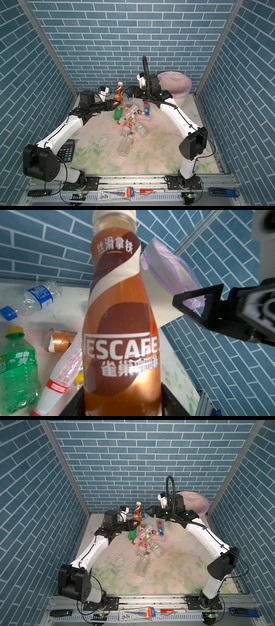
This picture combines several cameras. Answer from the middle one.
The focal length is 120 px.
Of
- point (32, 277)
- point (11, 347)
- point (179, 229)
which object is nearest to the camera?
point (11, 347)

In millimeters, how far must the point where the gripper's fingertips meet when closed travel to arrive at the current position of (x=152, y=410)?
34

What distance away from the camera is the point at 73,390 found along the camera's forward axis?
274mm

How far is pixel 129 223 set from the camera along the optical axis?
0.086 meters

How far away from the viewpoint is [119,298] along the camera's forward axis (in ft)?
0.216

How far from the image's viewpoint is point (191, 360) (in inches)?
30.02

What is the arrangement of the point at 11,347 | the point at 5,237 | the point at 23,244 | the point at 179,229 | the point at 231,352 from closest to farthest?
the point at 11,347 → the point at 5,237 → the point at 23,244 → the point at 179,229 → the point at 231,352

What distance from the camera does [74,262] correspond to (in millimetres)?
412

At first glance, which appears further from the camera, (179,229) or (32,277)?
(179,229)

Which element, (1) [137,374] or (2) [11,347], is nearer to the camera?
(1) [137,374]

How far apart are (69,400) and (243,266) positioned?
0.829 meters

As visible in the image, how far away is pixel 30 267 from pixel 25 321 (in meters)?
0.168

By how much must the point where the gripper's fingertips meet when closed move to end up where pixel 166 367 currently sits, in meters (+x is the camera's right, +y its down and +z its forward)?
(0.164, 0.211, 0.522)

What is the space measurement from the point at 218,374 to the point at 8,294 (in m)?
0.978

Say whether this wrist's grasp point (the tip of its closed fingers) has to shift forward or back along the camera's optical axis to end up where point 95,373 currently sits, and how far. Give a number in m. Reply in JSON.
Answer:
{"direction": "back", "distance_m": 0.031}

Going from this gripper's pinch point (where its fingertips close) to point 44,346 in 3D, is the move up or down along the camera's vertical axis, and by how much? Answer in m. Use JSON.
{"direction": "down", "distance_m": 0.021}

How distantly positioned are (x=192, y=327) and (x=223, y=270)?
1.011 feet

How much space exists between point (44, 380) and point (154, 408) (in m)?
0.313

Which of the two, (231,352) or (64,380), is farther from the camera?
(231,352)

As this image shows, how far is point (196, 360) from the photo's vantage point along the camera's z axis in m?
0.743

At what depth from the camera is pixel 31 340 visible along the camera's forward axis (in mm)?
267

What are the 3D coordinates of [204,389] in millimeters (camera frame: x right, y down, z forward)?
(403, 440, 735)

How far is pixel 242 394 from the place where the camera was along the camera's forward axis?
2.092 feet

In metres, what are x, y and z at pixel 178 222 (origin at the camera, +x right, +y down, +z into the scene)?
(0.173, -0.369, 0.566)

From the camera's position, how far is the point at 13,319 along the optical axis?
26.3 centimetres

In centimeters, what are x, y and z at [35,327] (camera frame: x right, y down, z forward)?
(-28.8, 3.7, 28.9)
